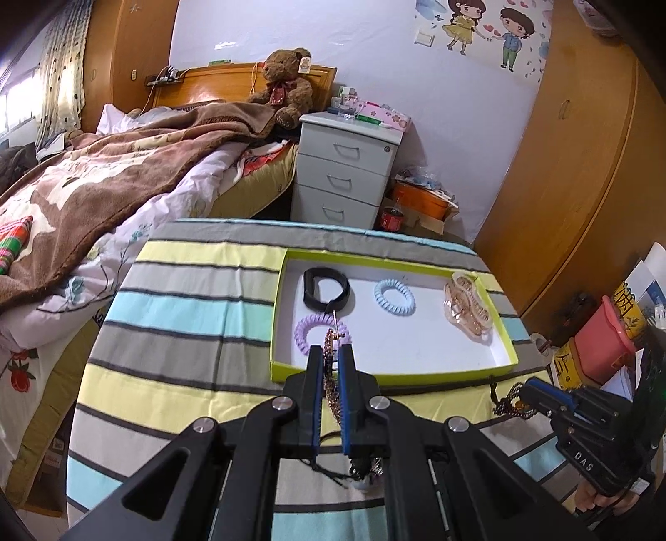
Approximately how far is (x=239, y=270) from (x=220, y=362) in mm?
125

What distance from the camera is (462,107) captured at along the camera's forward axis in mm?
948

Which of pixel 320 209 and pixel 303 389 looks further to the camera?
pixel 320 209

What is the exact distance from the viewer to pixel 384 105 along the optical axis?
1.08m

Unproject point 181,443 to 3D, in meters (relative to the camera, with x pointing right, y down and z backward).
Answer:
(-0.043, 0.046, -0.055)

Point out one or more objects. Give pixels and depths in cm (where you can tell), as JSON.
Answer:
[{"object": "purple coil tie", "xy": [306, 328]}, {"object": "bed", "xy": [104, 178]}, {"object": "shallow green-rimmed box", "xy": [391, 376], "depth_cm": 20.4}, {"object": "black band", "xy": [325, 288]}, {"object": "beaded chain", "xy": [329, 378]}, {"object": "blue coil tie", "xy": [394, 298]}]

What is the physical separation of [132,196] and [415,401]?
27.89 inches

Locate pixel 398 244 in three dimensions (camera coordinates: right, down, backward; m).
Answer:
(0.114, -0.069, -0.405)

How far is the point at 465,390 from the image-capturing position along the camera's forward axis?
23.5cm

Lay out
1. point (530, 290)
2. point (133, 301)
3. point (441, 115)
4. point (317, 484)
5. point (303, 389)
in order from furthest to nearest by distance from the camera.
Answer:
point (441, 115)
point (530, 290)
point (133, 301)
point (317, 484)
point (303, 389)

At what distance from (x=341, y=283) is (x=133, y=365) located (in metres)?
0.25

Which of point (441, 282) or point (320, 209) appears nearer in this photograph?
point (441, 282)

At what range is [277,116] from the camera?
0.90 m

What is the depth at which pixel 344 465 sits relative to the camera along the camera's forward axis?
0.556ft

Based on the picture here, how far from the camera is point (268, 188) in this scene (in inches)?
35.44

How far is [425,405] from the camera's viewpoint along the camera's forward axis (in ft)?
0.71

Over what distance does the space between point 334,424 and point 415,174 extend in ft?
4.24

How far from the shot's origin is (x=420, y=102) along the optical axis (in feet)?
3.33
